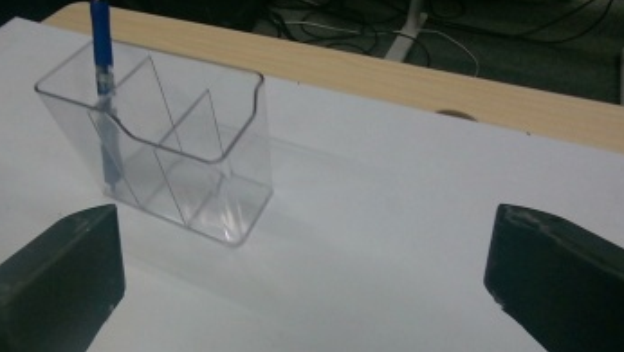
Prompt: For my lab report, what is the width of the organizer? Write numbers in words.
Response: fourteen centimetres

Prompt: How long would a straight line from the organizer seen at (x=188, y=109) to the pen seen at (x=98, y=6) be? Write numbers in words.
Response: eight centimetres

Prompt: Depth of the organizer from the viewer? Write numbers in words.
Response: twenty-seven centimetres

